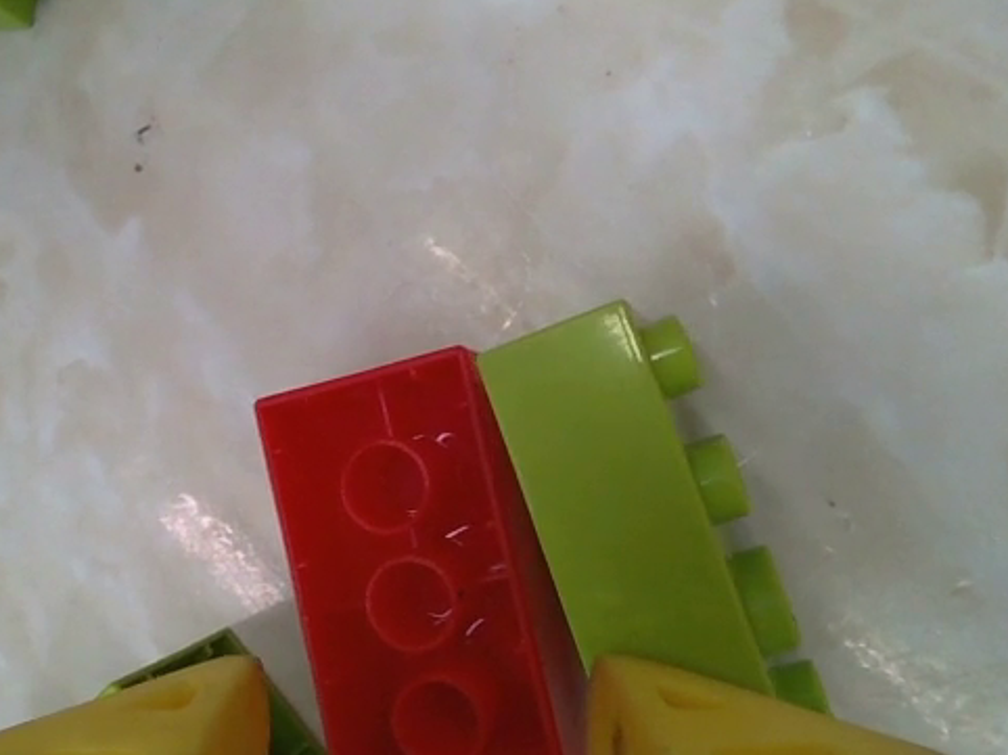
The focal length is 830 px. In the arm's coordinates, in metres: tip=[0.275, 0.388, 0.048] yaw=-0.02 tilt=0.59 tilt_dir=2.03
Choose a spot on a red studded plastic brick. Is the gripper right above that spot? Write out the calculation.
Red studded plastic brick: at (421, 609)
Where the gripper would land: (464, 663)
Offset right in the picture ≈ -0.006 m
Offset up in the picture ≈ 0.007 m
Picture right, in the arm's axes = (cos(yaw), sin(yaw)) = (cos(-0.02), sin(-0.02)) = (1.000, -0.020)
Picture up, in the arm's axes = (-sin(yaw), cos(yaw)) = (0.020, 1.000)
Move = offset right × picture right + offset up × picture up = -0.006 × (1.000, -0.020) + 0.007 × (0.020, 1.000) = (-0.006, 0.007) m
Target = tip + move = (0.275, 0.388) + (-0.006, 0.007) = (0.269, 0.395) m
Distance to move = √((-0.006)² + 0.007²) = 0.009 m
Lined up (within 0.02 m)? 0.009 < 0.02, so yes
